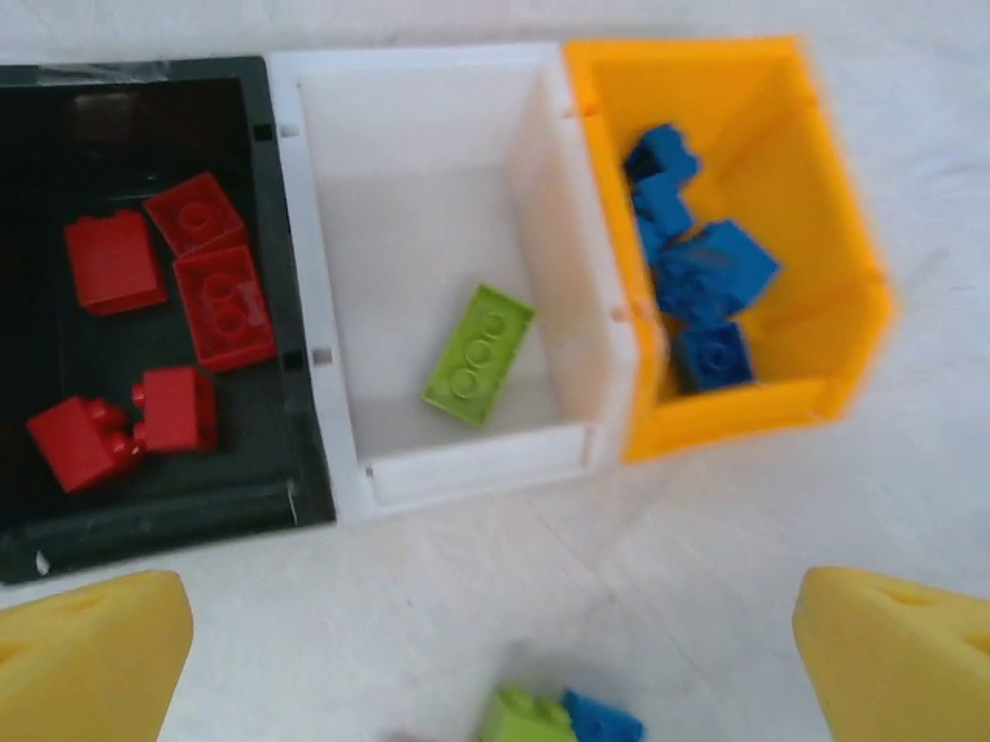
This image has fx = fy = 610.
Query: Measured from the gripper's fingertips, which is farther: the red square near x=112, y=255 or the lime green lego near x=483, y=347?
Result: the red square
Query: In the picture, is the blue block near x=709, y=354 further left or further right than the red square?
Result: right
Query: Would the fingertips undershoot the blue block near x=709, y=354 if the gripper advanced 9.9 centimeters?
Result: yes
